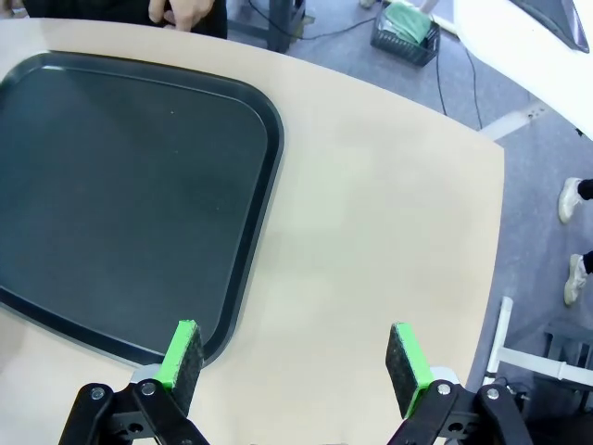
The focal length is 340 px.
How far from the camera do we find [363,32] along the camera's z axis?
1.300m

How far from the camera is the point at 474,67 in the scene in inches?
54.02

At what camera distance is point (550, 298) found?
1307 millimetres

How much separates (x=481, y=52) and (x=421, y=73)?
1.094 m

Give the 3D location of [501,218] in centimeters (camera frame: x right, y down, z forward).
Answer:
(90.5, -5.4, 129.4)

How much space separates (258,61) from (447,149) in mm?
217

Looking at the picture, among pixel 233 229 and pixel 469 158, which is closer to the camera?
pixel 233 229

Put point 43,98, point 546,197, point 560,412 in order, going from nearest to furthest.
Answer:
point 43,98 < point 560,412 < point 546,197

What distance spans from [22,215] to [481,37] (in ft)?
2.000

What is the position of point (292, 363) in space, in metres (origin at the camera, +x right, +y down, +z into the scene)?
(-0.005, 0.118, 0.280)

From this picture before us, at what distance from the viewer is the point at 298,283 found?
0.946 ft

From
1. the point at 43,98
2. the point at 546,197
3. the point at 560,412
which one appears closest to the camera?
the point at 43,98

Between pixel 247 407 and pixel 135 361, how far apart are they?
107 millimetres

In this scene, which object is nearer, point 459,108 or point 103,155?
point 103,155

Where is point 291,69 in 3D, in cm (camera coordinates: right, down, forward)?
(-0.6, -16.0, 30.8)

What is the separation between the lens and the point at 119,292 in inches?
10.25

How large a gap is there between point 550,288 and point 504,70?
4.741ft

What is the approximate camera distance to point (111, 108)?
0.899 feet

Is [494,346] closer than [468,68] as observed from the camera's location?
Yes

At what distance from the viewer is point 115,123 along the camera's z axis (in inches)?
10.77

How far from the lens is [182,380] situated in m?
0.098

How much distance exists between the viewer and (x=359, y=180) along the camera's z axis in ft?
1.004

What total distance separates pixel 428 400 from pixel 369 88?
0.310 metres
